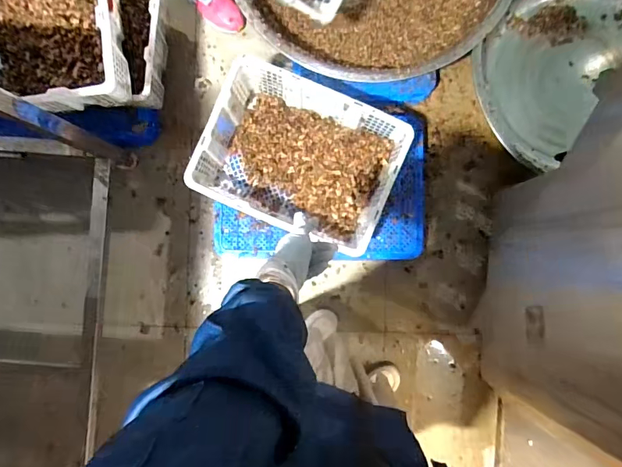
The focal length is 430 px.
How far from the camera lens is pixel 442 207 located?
1310mm

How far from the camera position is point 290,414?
1.134 ft

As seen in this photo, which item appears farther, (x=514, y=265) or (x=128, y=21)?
(x=128, y=21)

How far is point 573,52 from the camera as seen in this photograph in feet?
4.167

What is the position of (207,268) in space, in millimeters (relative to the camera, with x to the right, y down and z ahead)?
(-311, 104, 1302)

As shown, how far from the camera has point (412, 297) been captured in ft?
4.250

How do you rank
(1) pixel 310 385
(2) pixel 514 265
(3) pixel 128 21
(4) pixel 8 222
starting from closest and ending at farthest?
(1) pixel 310 385, (2) pixel 514 265, (3) pixel 128 21, (4) pixel 8 222

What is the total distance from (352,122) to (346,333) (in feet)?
1.962

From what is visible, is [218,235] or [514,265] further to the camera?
[218,235]

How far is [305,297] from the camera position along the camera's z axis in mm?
1277

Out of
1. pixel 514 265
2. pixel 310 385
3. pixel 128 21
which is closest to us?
pixel 310 385

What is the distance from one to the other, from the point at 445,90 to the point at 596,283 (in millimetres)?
763

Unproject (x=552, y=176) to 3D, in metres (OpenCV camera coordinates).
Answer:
(0.500, -0.117, 0.898)

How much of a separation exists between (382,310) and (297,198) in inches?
16.40

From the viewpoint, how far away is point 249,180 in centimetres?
120.3

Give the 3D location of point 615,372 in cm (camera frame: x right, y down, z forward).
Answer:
(47.0, 21.4, 67.1)

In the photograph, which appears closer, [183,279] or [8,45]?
[8,45]

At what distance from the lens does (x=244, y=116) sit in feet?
3.907

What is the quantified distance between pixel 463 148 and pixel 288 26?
0.608 m

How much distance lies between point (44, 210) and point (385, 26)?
109.2 cm

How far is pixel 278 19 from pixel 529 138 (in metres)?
0.812

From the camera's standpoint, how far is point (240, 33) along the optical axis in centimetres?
128.8

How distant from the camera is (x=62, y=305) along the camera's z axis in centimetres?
132.3
